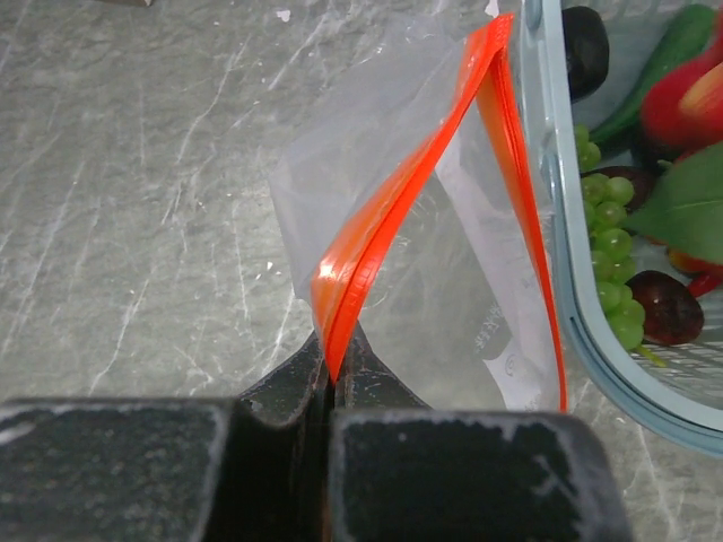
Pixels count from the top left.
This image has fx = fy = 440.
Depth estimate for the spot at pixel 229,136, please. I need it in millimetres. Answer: Roughly 380 millimetres
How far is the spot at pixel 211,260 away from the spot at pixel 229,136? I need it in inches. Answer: Roughly 4.3 inches
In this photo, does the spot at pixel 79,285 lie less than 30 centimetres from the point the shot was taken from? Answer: No
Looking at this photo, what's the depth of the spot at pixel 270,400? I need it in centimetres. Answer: Roughly 8.8 centimetres
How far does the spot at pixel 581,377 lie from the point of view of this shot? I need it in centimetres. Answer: Roughly 31.9 centimetres
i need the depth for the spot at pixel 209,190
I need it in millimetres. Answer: Roughly 378 millimetres
